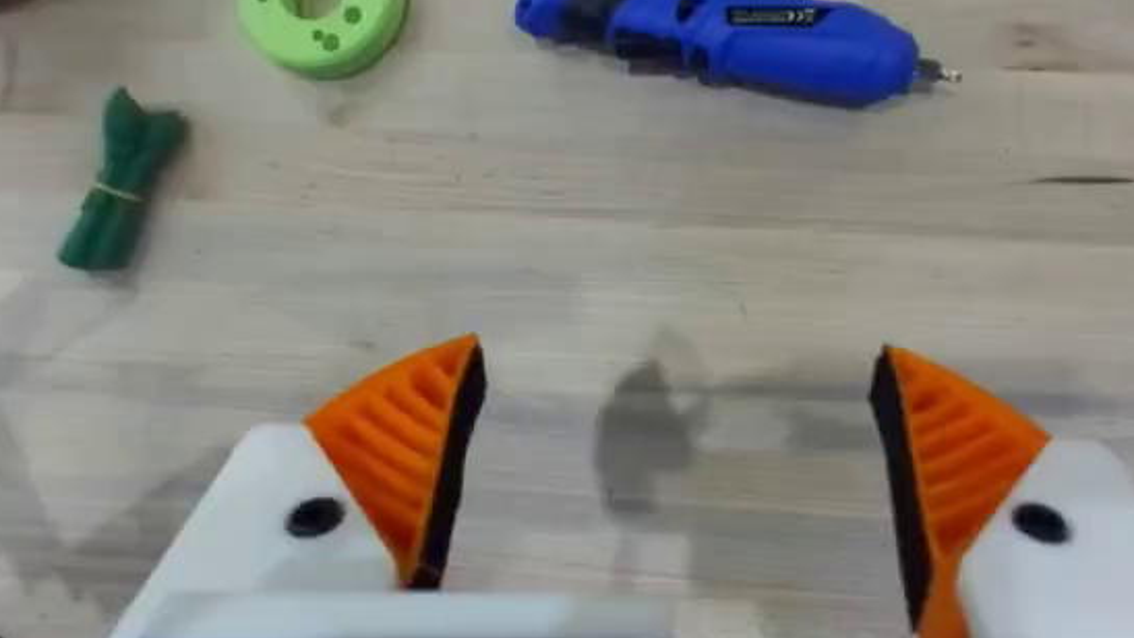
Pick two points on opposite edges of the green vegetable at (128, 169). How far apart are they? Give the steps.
Physical span ≈ 9.2 cm
Edge pixels: (95, 271), (148, 110)
Apparent span = sqrt((148 - 95)^2 + (271 - 110)^2) = 169 px
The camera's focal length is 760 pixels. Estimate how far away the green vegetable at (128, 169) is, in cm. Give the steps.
Distance = focal length * physical span / apparent span = 760 * 9.2 / 169 = 41.4 cm
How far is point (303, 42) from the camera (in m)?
0.41
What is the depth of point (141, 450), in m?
0.41
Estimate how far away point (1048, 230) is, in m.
0.39
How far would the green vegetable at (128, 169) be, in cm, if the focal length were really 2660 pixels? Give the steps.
Distance = focal length * physical span / apparent span = 2660 * 9.2 / 169 = 144.8 cm
